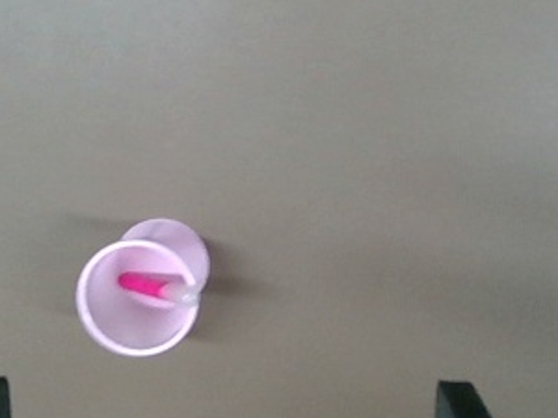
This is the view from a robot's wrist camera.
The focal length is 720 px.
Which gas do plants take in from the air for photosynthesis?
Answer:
Carbon dioxide
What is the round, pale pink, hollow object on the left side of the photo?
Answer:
It looks like a light pink cup.
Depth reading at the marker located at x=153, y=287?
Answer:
610 millimeters
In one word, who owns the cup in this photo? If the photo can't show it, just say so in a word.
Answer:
Unknown
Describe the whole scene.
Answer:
A pale pink cup stands on a plain grey-brown surface, towards the lower left, with a bright pink marker-like object inside it. The rest of the surface is empty. Dark tips, probably the gripper's fingers, show at the bottom edge.
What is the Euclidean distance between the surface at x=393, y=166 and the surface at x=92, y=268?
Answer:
261 millimeters
